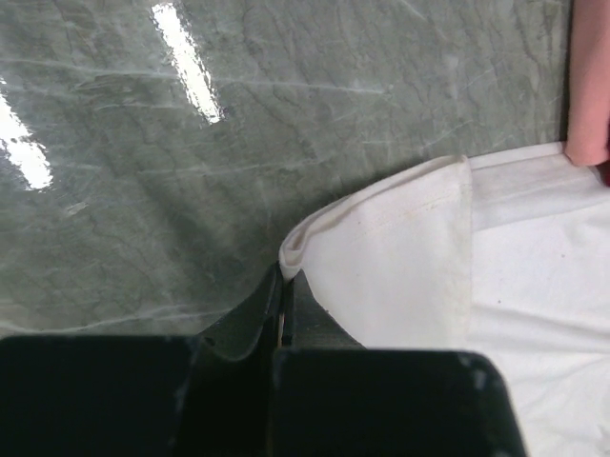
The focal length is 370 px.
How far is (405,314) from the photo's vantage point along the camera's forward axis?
0.213m

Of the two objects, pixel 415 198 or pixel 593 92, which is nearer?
pixel 415 198

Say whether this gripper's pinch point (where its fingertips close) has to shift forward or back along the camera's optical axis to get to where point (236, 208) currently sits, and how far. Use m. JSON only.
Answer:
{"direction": "forward", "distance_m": 0.022}

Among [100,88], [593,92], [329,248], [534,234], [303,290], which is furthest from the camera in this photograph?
[534,234]

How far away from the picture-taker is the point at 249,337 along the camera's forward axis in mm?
79

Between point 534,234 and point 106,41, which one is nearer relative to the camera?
point 106,41

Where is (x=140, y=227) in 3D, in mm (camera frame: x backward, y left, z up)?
(-157, 69, 2)

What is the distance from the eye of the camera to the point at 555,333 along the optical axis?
11.65 inches

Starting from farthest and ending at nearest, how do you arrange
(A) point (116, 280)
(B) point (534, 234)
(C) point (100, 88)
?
(B) point (534, 234)
(A) point (116, 280)
(C) point (100, 88)

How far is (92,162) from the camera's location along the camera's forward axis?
14.3 centimetres

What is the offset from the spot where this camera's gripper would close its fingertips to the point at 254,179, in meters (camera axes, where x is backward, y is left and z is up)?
(-0.021, 0.017, 0.041)

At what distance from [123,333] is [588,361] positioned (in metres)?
0.382

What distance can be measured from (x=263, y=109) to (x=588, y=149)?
0.676 ft

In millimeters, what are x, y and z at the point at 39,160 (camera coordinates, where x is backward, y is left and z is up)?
(-136, 98, 26)

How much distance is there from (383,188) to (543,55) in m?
0.131

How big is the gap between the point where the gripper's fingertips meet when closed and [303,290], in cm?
3.6

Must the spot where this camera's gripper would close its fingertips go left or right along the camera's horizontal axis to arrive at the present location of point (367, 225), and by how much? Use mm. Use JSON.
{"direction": "right", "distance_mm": 38}

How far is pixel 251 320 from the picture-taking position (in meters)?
0.090

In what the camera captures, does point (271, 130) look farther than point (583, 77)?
No

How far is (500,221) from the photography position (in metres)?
0.234

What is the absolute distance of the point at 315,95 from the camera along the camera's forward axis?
0.170m

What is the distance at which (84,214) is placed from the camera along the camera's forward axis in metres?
0.148

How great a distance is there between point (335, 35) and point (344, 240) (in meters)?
0.094

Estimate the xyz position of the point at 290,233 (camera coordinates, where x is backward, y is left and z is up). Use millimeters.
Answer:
(-173, 6, -1)

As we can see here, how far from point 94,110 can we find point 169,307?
0.291ft

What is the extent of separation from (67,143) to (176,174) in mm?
41

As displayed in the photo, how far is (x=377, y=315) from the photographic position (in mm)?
207
